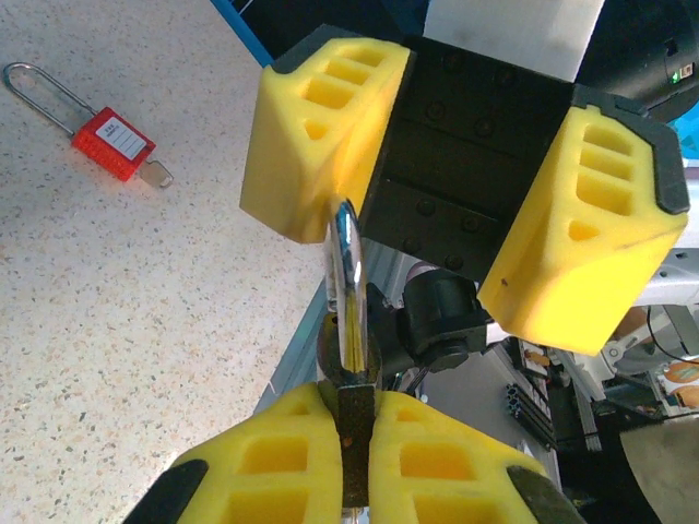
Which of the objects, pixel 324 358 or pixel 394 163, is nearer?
pixel 324 358

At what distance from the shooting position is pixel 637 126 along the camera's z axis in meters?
0.103

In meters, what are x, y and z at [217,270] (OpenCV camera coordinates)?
(-0.114, 0.008, 0.369)

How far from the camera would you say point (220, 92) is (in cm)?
48.4

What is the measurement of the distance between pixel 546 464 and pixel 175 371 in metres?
0.732

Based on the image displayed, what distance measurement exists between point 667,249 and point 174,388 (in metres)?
0.295

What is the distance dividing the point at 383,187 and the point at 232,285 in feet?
0.849

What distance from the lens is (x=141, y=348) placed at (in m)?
0.287

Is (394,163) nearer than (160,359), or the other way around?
(394,163)

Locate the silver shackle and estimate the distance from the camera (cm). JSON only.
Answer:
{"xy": [347, 286], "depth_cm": 6.9}

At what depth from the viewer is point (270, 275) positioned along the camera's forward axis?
417 millimetres

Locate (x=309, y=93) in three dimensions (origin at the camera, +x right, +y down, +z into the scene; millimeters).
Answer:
(-9, -37, 93)

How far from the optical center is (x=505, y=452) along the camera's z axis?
0.066 meters

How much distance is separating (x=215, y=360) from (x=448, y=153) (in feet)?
0.848

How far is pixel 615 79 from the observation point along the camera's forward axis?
0.176 meters

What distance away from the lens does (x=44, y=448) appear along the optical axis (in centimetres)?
22.4

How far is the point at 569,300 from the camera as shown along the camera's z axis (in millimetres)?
69

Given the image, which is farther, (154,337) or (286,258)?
(286,258)
